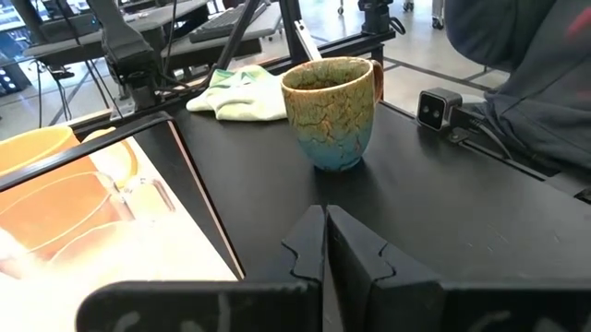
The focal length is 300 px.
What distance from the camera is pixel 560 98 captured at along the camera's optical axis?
1.142ft

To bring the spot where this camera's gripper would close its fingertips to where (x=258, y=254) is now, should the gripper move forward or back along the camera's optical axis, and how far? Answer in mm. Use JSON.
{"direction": "forward", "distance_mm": 171}

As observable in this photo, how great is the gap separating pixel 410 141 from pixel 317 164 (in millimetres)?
130

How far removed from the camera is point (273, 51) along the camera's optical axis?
91.6cm

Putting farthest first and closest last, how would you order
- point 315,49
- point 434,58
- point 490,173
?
1. point 434,58
2. point 315,49
3. point 490,173

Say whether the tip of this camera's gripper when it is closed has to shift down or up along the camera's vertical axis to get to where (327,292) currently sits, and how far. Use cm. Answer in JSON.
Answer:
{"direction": "down", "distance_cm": 8.0}

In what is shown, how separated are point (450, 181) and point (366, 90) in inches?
5.18

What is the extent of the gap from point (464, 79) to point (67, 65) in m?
2.61

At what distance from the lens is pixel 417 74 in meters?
2.69

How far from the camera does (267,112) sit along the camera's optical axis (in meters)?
0.51

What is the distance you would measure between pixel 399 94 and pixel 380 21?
174.8cm

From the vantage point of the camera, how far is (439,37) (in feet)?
11.36

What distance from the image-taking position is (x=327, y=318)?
0.22m

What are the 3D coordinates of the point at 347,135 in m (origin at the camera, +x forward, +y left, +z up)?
(0.321, -0.053, 0.036)

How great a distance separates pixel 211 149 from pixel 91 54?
799mm

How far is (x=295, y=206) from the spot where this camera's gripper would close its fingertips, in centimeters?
21.9

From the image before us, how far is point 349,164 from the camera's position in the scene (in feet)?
1.17

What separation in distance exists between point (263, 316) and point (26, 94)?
20.816 feet

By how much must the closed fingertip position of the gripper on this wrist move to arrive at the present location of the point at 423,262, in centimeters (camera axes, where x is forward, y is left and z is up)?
(13.5, -9.3, -5.8)

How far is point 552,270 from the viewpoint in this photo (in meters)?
0.22

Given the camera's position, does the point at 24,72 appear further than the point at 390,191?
Yes

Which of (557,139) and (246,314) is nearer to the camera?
(246,314)

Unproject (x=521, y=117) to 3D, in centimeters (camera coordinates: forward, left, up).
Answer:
(35.5, -26.8, 6.2)

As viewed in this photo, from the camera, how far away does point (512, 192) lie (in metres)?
0.29

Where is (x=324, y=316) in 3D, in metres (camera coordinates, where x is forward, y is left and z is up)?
(0.222, -0.020, -0.110)

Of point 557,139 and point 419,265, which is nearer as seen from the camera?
point 419,265

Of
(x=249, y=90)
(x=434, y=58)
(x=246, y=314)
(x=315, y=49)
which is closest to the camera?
(x=246, y=314)
